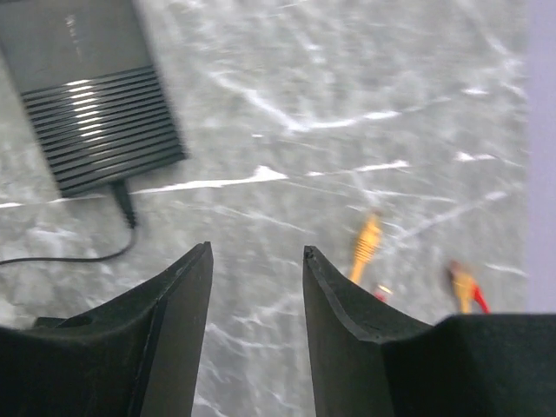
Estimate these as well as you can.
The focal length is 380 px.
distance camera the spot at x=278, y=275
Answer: Approximately 26.3 cm
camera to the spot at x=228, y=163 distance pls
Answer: Approximately 24.0 cm
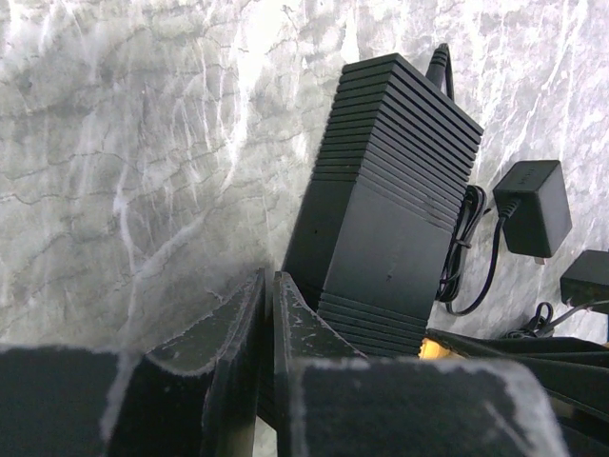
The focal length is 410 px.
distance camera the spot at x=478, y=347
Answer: Approximately 19.5 cm
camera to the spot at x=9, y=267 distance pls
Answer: Approximately 10.6 cm
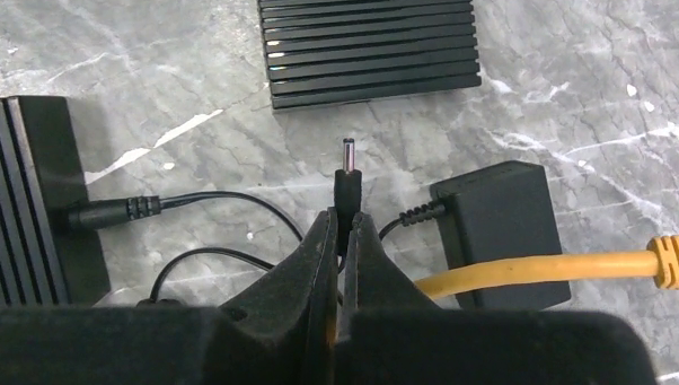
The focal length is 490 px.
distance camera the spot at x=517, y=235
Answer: Approximately 16.0 cm
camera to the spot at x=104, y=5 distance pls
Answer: Approximately 15.8 cm
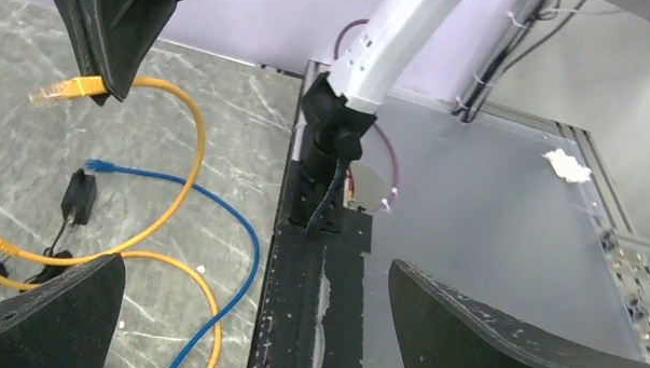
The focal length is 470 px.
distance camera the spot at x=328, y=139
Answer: Approximately 57.9 cm
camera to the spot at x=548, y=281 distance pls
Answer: Approximately 67.8 cm
